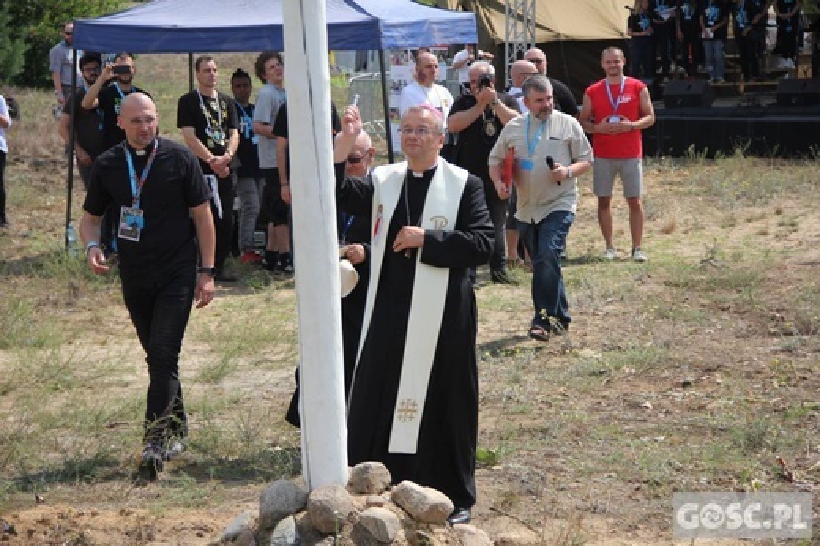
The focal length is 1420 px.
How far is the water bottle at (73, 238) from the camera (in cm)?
1428.5
